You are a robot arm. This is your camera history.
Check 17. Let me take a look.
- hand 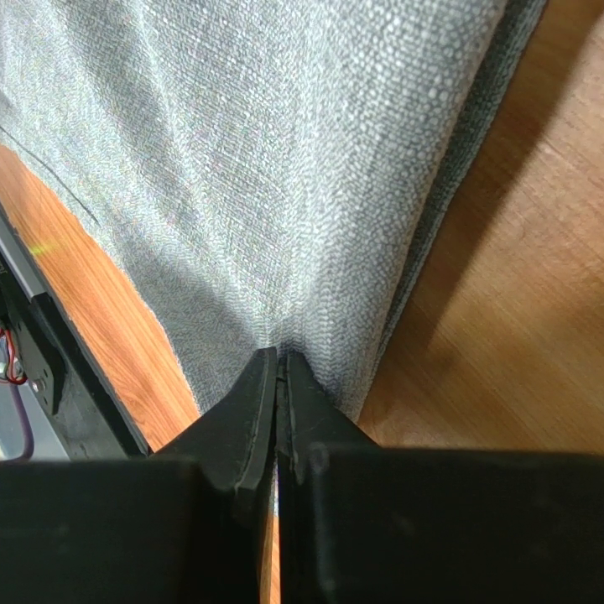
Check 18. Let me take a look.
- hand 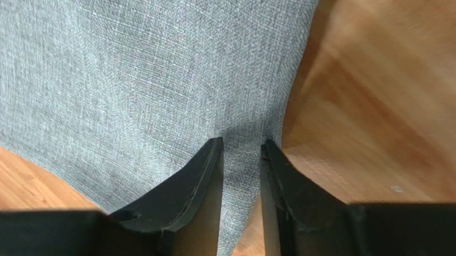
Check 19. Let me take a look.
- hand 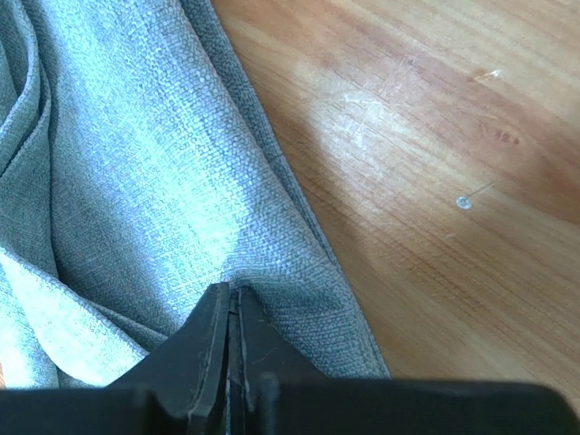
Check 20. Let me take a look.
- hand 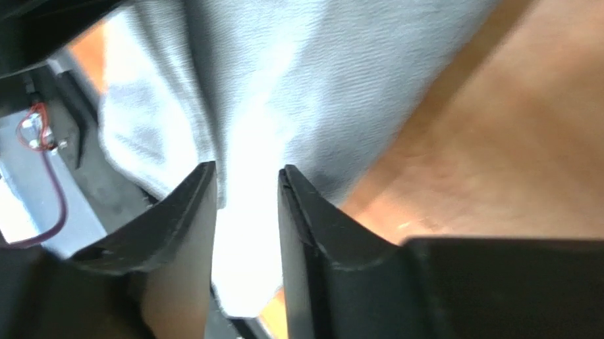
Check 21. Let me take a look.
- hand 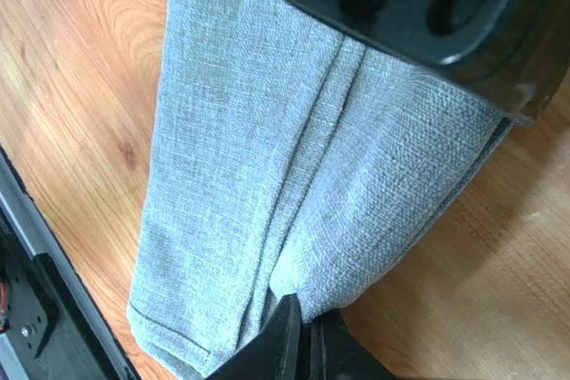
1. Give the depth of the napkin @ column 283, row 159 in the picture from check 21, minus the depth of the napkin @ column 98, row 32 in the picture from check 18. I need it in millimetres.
25 mm
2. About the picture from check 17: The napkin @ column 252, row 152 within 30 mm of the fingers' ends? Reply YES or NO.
NO
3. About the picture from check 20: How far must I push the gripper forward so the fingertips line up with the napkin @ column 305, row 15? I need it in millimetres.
About 37 mm
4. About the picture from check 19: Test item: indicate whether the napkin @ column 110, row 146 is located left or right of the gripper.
Left
